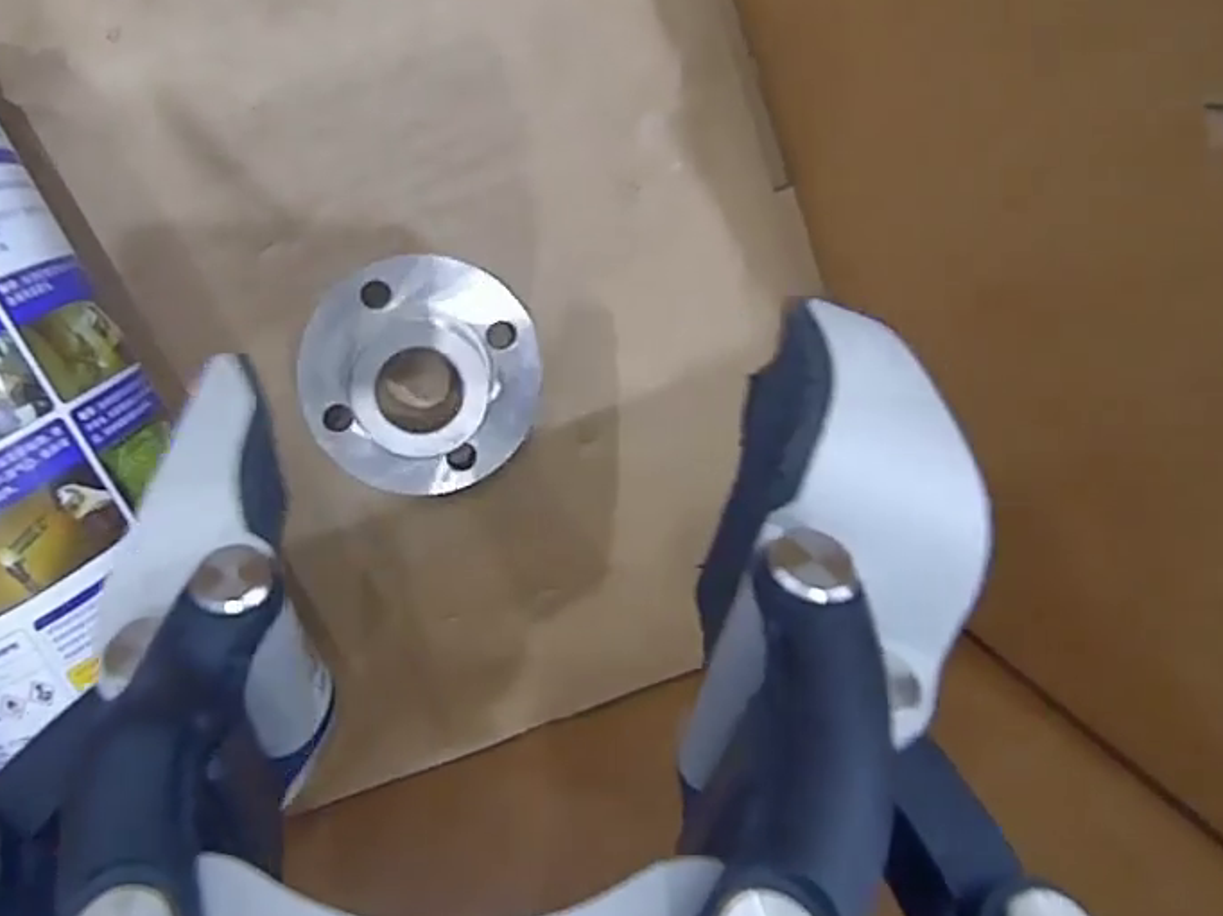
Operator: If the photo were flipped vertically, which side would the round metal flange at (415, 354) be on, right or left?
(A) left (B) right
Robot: (A) left
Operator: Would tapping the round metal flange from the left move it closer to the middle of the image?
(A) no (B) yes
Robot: (B) yes
